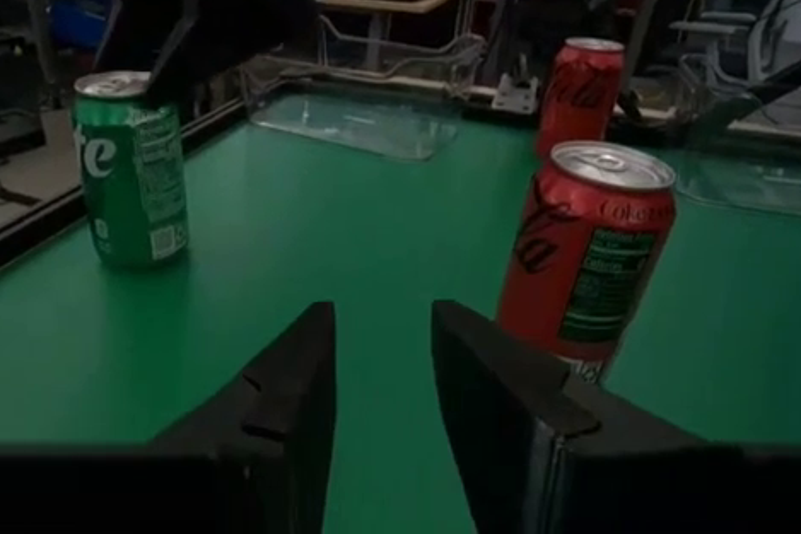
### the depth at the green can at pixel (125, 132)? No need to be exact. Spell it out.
thirty-three centimetres

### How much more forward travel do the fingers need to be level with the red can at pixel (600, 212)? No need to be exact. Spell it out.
thirteen centimetres

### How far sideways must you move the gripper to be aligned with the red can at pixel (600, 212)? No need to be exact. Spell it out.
right: eleven centimetres

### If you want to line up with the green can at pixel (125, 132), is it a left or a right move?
left

